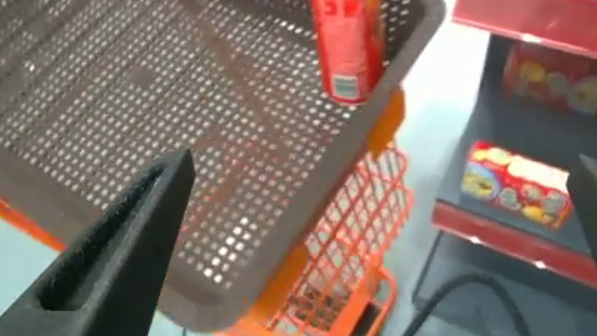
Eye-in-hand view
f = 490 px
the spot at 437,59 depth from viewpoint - 135.7 cm
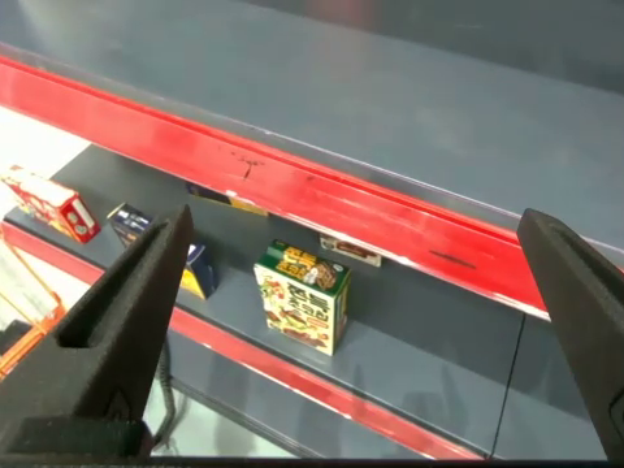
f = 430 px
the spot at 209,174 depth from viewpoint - 28.8 cm
